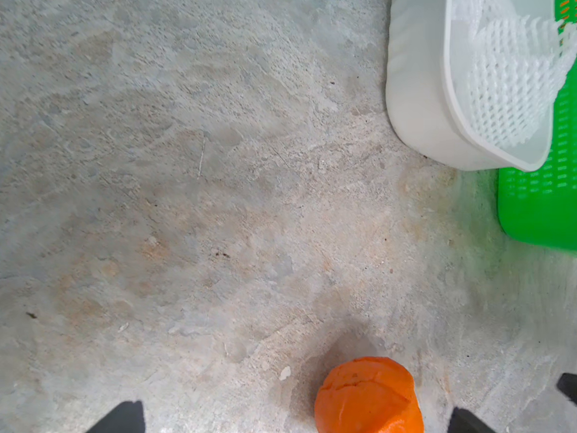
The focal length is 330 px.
Projected onto the approach axis, the distance from the fingertips to the orange comes to 5.6 cm.
The in-plane displacement between the gripper axis and the orange amounts to 4.0 cm right and 8.6 cm down.
